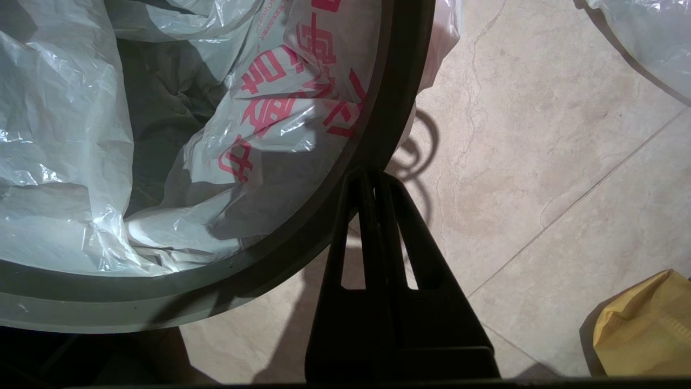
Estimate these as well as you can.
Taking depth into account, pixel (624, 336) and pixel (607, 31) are 37.7 centimeters apart.
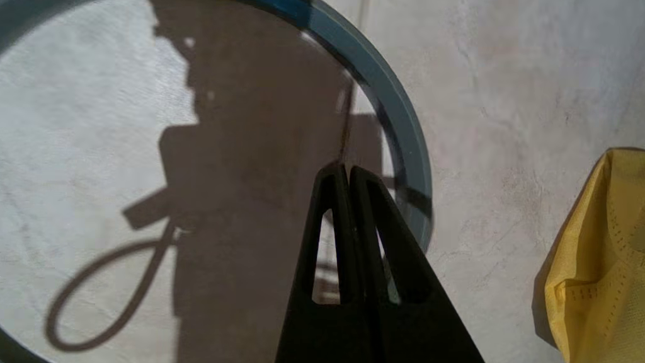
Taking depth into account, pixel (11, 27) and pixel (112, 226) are 9.4 centimeters apart.
